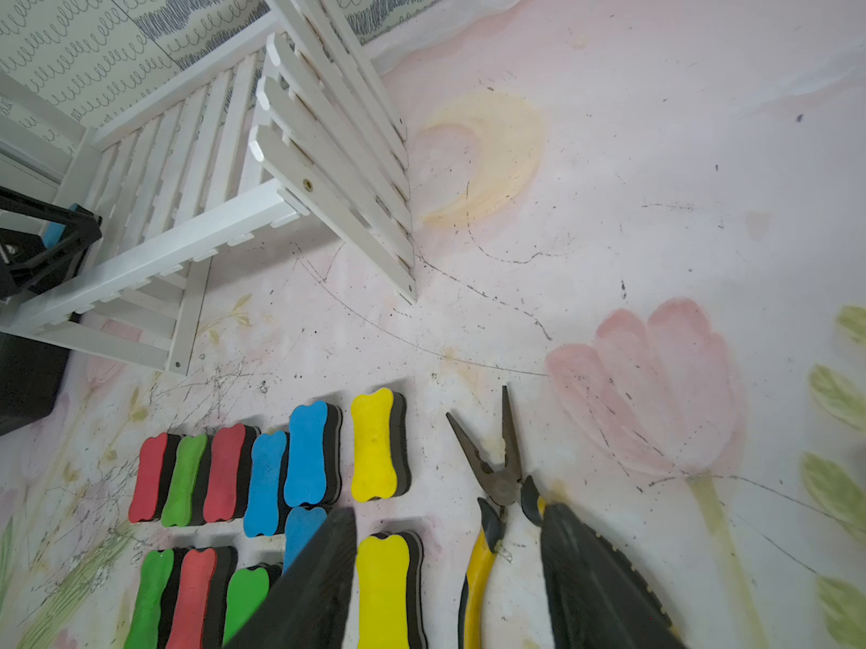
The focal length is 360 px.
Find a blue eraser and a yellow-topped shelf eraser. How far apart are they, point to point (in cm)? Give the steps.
Blue eraser: at (310, 485), depth ≈ 27.0 cm
Yellow-topped shelf eraser: at (379, 411), depth ≈ 26.7 cm
Gap across the image ≈ 7.4 cm
Depth gap = 27.0 - 26.7 = 0.3 cm
Distance = √(gap across the image² + depth gap²) = √(7.4² + 0.3²) = 7.4 cm
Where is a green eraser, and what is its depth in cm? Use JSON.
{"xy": [188, 490], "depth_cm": 31.6}
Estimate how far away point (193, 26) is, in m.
0.506
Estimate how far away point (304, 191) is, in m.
0.190
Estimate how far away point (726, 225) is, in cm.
23.9
